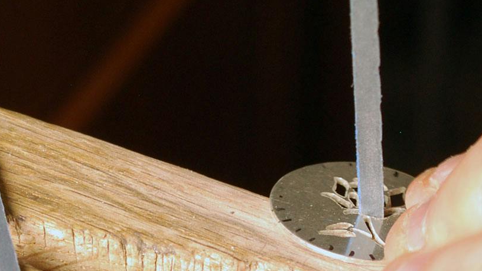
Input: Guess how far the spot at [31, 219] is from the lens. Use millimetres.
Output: 280 mm.
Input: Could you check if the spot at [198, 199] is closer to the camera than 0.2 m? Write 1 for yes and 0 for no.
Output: 0
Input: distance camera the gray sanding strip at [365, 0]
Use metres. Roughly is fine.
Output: 0.28 m.
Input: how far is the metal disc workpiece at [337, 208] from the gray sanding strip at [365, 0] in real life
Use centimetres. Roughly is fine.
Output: 4 cm.
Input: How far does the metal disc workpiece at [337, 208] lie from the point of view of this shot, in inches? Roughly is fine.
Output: 12 in.
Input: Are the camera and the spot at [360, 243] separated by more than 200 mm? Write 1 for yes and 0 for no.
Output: 1
